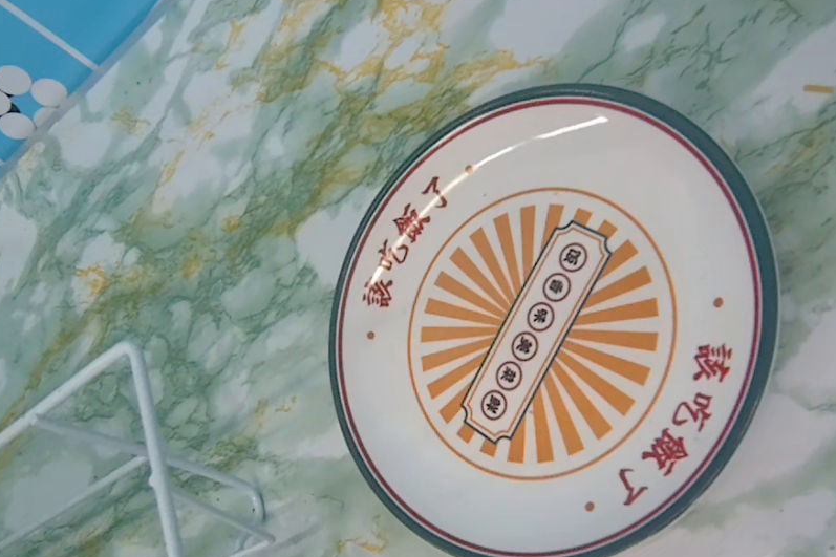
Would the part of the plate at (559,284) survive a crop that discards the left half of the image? Yes.
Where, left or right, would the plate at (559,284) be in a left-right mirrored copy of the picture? Left.
